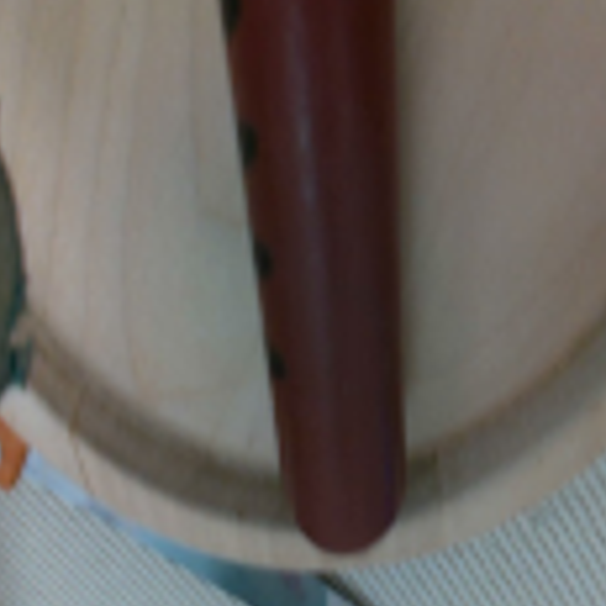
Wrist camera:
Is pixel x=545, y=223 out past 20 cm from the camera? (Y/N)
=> N
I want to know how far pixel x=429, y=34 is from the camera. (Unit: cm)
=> Depth: 8.1 cm.
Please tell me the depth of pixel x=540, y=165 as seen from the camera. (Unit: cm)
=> Estimated at 8.6 cm.
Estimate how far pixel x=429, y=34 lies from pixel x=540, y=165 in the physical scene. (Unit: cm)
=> 2.0 cm or so.
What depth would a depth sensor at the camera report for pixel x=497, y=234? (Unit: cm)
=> About 9.0 cm.
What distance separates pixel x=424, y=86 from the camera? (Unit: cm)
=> I'd say 8.3 cm.
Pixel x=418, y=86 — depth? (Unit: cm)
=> Looks like 8.3 cm.
